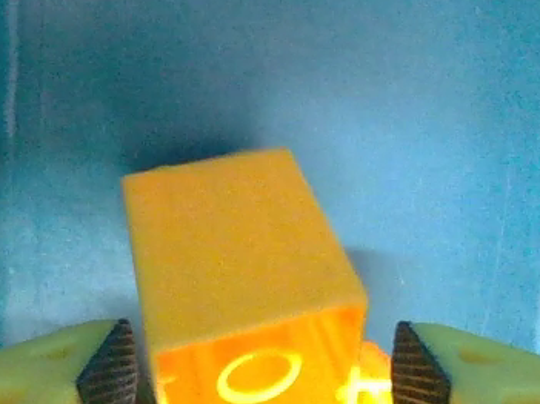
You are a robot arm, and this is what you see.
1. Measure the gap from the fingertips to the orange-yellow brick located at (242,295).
The fingertips are 16mm from the orange-yellow brick located at (242,295).
